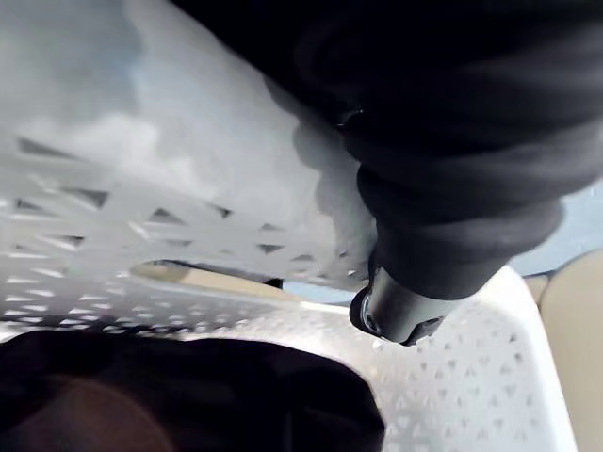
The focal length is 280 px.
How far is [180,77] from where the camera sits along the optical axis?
0.141ft

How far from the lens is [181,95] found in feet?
0.143

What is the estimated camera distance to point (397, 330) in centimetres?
8.4

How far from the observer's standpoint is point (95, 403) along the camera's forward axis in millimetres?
91

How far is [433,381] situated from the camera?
0.187m

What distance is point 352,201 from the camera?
0.068 m

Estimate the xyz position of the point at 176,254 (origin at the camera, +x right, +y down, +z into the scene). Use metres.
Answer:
(-0.033, 0.005, 0.071)

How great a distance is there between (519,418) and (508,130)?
17.8 centimetres

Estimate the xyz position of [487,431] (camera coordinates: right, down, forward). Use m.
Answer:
(0.101, 0.111, 0.160)

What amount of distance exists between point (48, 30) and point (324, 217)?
0.176ft

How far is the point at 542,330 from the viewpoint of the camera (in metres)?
0.156

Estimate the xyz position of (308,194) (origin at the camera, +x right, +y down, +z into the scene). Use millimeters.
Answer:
(0, -9, 63)

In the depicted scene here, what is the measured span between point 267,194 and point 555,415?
184 mm

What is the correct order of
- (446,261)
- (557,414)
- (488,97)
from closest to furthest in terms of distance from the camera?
(488,97)
(446,261)
(557,414)

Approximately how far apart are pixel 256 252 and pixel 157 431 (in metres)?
0.052

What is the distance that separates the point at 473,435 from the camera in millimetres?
165

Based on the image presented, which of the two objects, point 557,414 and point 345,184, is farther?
point 557,414

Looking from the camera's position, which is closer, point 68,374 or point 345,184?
point 345,184

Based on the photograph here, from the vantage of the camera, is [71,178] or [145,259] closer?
[71,178]

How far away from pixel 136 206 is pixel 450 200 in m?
0.055

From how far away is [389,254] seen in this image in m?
0.066

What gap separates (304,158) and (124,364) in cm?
11.6

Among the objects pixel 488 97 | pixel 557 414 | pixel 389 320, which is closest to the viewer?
pixel 488 97
